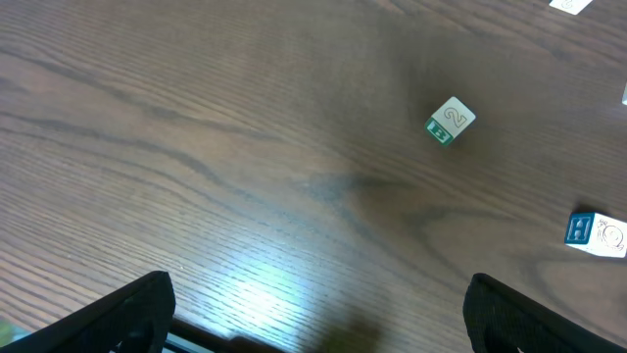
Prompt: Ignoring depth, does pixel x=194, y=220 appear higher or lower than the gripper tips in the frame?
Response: Pixel x=194, y=220 is higher in the frame.

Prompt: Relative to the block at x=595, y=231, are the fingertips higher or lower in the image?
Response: In the image, the fingertips appear lower than the block at x=595, y=231.

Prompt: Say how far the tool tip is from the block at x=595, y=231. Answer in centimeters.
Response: Around 29.7 cm, I'd say.

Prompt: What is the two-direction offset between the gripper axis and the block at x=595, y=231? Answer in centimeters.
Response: It's 24.0 cm to the right and 8.9 cm down.

